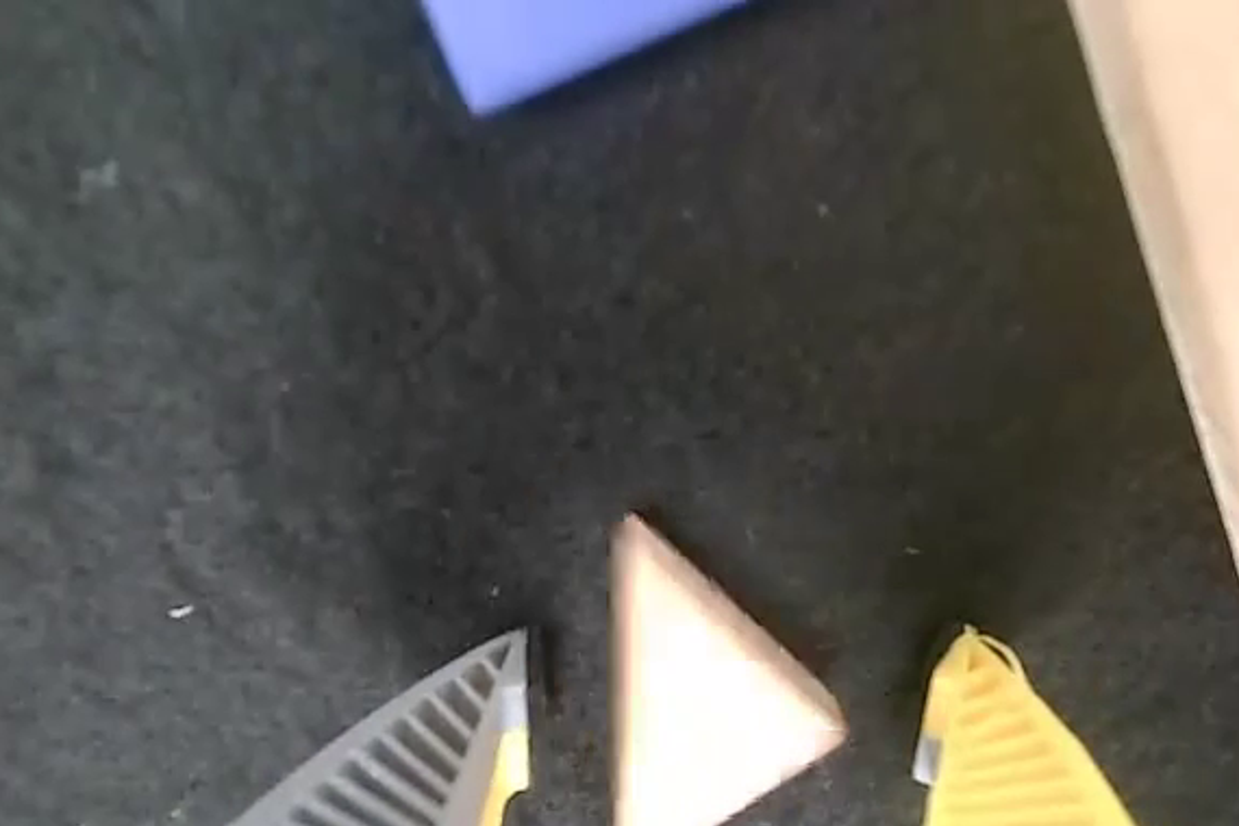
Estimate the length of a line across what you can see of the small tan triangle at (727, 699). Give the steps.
Real size: about 2.6 cm
Edge pixels: (611, 699), (835, 699)
Apparent size = 835 - 611 = 224 px
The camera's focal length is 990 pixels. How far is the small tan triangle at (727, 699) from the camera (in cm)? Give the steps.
Distance = focal length * real size / apparent size = 990 * 2.6 / 224 = 11.5 cm
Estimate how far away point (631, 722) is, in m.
0.11
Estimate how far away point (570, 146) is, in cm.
8.7
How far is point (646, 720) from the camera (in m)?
0.11
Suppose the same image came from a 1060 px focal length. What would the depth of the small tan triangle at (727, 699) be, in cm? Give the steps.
Distance = focal length * real size / apparent size = 1060 * 2.6 / 224 = 12.3 cm
